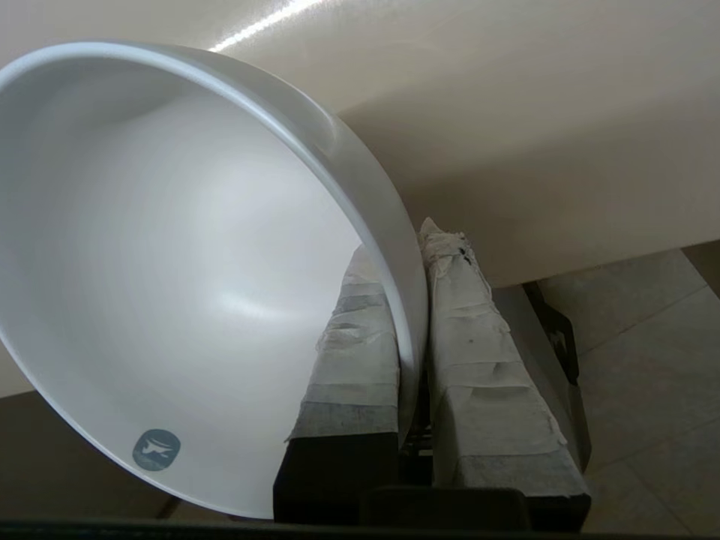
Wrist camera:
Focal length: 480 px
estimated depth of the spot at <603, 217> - 209 mm
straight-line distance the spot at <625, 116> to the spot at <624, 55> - 23 mm
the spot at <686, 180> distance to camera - 194 mm
